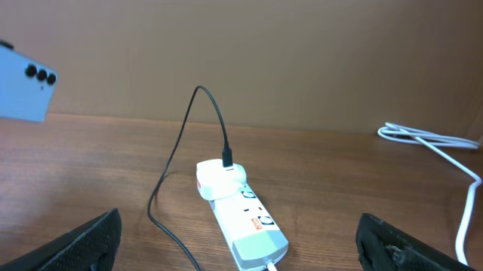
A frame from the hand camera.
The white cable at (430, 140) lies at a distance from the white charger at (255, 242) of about 55.5 centimeters.
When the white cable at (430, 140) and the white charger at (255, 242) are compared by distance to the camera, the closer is the white charger.
